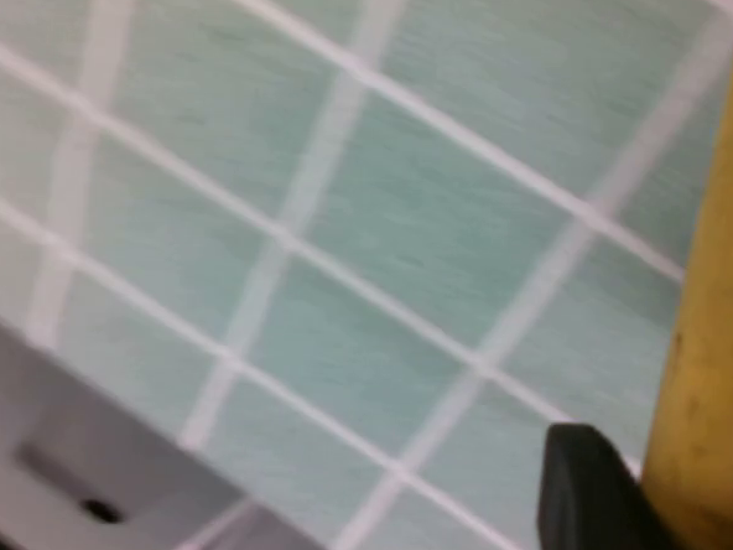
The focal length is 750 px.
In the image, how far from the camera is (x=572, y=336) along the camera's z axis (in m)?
0.146

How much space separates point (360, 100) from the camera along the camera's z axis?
0.139 metres

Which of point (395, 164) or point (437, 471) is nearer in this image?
point (395, 164)

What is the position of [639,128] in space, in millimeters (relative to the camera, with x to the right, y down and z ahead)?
(45, -24, 125)

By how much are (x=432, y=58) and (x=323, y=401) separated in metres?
0.083

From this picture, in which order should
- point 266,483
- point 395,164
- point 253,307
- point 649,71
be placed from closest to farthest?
point 649,71 < point 395,164 < point 253,307 < point 266,483

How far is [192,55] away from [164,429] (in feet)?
0.333

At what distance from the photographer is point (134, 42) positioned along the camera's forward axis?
0.149 m

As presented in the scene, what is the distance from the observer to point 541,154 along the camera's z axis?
13.3cm

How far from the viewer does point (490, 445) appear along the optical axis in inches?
6.48

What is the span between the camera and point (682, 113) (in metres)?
0.122

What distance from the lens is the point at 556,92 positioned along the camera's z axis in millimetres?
127

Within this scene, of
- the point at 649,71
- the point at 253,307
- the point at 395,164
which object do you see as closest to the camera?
the point at 649,71

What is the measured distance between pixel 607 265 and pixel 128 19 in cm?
10.2

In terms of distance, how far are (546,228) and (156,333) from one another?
9.9 cm

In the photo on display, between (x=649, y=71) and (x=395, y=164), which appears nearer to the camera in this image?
(x=649, y=71)

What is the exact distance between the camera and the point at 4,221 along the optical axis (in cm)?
18.3

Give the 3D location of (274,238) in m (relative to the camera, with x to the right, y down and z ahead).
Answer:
(-0.020, -0.008, 0.159)

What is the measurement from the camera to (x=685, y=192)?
12.8cm

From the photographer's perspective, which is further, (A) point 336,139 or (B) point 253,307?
(B) point 253,307

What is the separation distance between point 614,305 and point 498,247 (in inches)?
0.94

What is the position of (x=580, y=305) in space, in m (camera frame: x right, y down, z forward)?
(0.040, 0.006, 0.143)

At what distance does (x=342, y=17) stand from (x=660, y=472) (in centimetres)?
9.0
